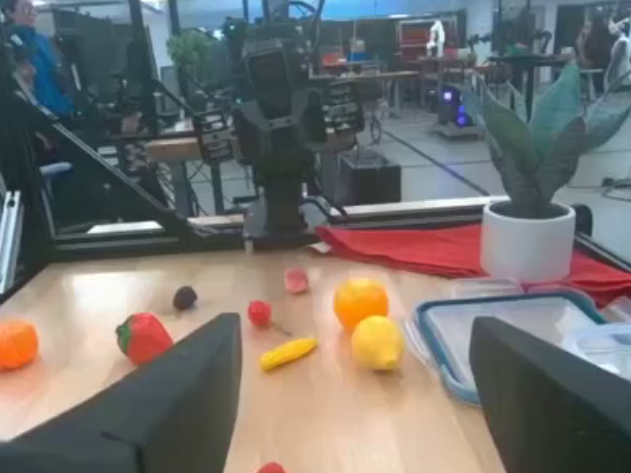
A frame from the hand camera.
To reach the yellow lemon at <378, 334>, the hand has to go right.
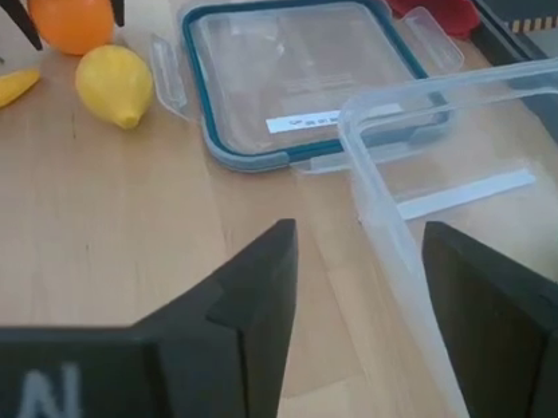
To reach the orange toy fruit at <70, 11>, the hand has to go left.
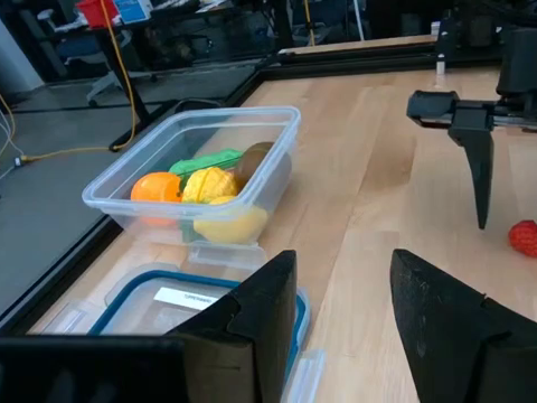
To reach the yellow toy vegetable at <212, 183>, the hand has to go left.
